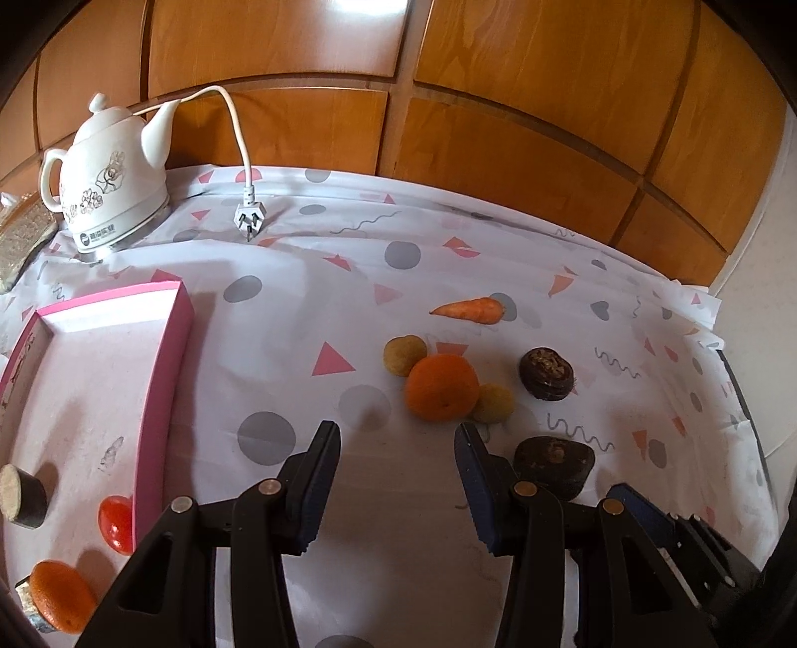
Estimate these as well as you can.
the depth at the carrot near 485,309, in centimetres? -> 23.3
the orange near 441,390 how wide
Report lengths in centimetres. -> 4.1
